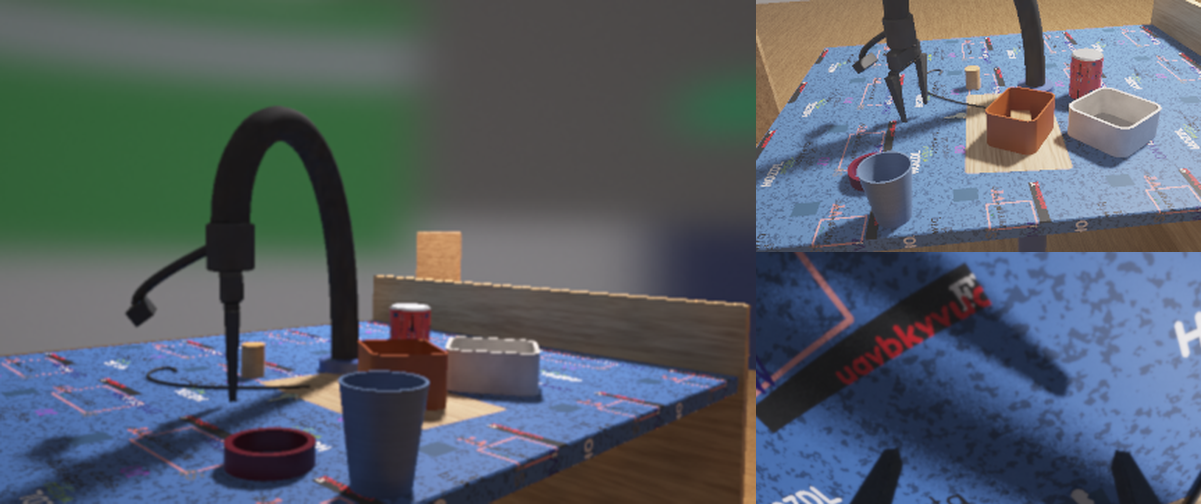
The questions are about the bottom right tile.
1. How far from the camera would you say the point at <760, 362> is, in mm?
146
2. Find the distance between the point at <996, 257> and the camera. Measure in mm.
119
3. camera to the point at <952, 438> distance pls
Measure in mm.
167
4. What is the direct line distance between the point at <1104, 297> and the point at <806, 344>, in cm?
11.8
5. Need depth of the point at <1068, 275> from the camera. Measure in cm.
12.2
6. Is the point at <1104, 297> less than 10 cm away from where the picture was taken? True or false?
false
